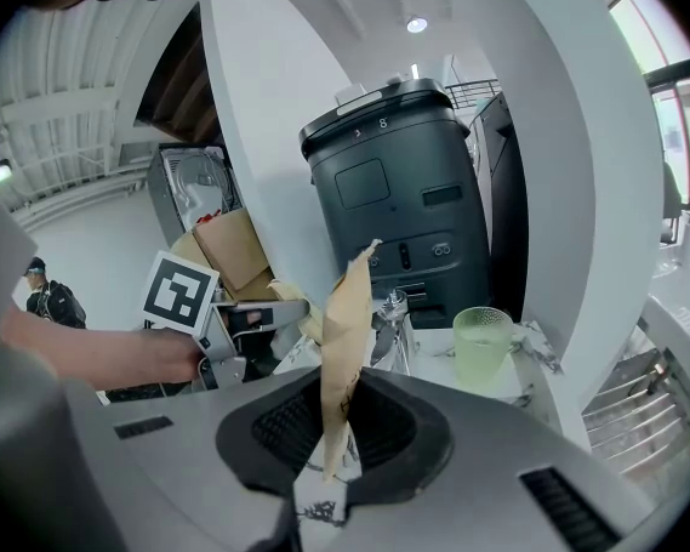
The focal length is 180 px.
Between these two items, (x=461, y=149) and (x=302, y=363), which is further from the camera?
(x=461, y=149)

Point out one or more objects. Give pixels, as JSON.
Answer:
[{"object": "cup", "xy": [483, 345]}]

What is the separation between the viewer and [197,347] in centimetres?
15.1

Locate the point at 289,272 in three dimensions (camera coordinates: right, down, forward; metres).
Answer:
(-0.213, -0.014, 0.680)

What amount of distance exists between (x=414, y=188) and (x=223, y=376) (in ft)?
1.899

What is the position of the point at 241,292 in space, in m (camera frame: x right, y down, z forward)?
(-0.380, 0.064, 0.620)

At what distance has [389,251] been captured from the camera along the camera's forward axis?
0.579 m

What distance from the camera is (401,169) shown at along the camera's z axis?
1.524 feet

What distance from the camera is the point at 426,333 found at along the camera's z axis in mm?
306

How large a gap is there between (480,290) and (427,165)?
1.456ft

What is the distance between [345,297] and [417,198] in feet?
1.683

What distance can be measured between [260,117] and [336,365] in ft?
2.988

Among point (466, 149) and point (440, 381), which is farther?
point (466, 149)

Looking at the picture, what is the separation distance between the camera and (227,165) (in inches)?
50.01

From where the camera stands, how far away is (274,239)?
635 mm

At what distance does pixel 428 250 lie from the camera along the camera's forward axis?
1.758ft

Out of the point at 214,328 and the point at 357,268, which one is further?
the point at 214,328

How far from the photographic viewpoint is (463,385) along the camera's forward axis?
0.732ft
